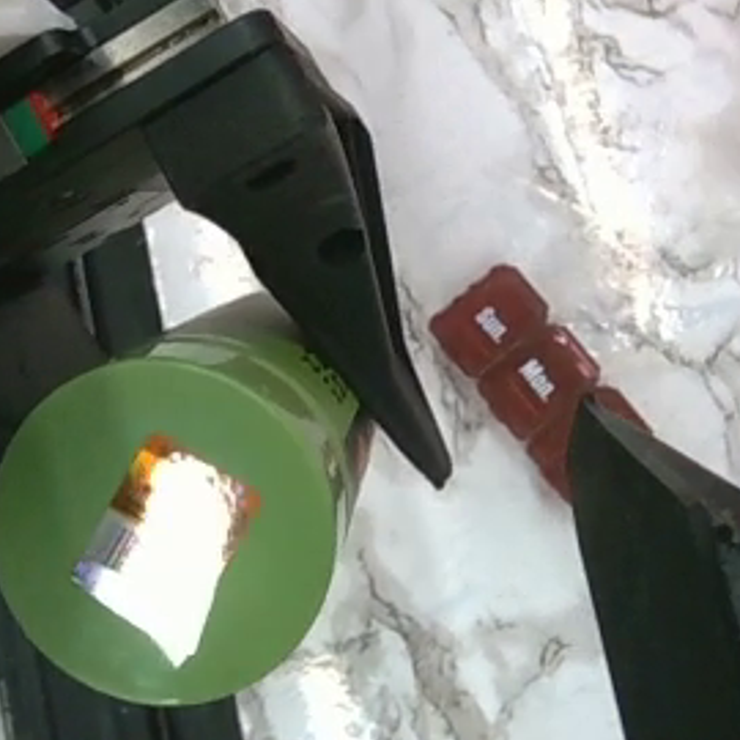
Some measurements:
the bottle at column 179, row 486 width across (millimeters) = 47
range to the bottle at column 179, row 486 (millimeters) = 148
est. length of the bottle at column 179, row 486 (millimeters) = 66
